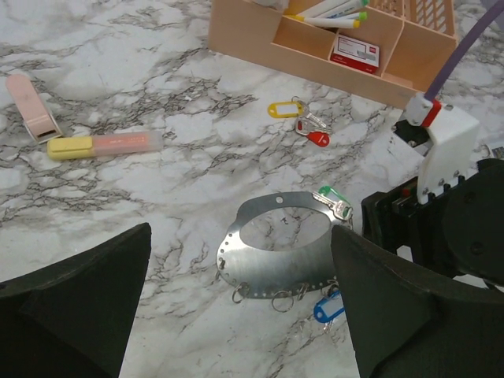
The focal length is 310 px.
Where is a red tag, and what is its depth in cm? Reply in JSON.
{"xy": [319, 138], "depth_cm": 41.4}
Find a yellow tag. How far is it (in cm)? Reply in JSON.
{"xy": [291, 109], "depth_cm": 41.7}
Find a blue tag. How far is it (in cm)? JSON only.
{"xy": [329, 307], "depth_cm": 34.2}
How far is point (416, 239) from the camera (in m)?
0.24
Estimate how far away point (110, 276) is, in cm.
10.7
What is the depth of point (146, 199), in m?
0.34
